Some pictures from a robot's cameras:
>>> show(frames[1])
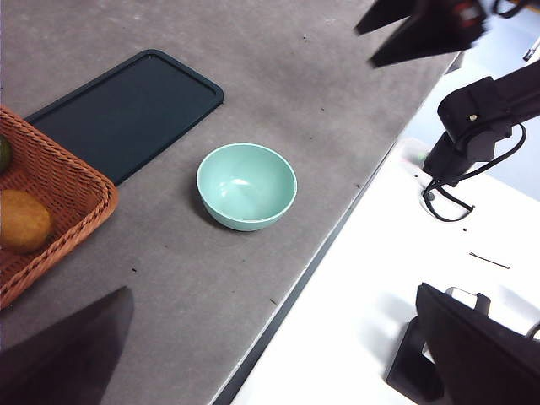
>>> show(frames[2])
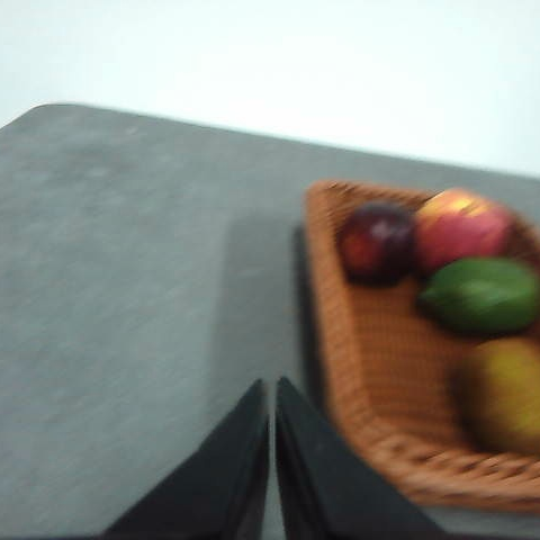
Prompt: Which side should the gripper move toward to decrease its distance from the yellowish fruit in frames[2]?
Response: Right

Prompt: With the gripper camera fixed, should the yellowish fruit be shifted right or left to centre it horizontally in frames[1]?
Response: Right

